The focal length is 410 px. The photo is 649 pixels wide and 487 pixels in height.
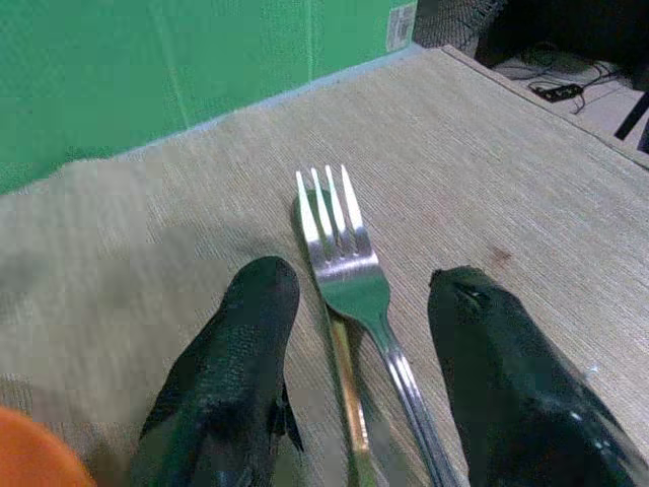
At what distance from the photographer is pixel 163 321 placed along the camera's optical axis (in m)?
0.17

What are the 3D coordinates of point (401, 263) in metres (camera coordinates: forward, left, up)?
(0.181, -0.032, -0.008)

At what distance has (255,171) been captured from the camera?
0.716 feet

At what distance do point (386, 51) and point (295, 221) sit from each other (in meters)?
0.16

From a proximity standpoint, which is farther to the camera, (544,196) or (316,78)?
(316,78)

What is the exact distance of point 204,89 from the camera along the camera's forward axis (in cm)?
22.2

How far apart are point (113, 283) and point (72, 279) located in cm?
1.9

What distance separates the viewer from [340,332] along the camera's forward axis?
15.8 cm

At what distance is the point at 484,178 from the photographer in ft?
0.70

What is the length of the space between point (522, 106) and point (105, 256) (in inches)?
9.65

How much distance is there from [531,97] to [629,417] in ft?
0.63

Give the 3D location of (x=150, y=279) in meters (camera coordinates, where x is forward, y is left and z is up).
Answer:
(0.178, 0.076, -0.015)

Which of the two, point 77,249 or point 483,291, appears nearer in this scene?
point 483,291

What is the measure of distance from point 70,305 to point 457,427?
0.16m

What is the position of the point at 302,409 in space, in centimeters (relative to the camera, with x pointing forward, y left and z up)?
(14.3, 0.9, -5.7)

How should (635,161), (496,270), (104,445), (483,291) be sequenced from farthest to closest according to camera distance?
(635,161)
(496,270)
(104,445)
(483,291)

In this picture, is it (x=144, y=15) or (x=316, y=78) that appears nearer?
(x=144, y=15)

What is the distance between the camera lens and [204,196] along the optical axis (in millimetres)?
208

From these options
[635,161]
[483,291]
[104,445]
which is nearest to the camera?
[483,291]

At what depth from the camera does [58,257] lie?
18.6 cm

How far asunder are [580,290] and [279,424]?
0.15 meters

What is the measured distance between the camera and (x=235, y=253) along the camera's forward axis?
0.608 feet

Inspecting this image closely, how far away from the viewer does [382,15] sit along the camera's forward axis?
261mm
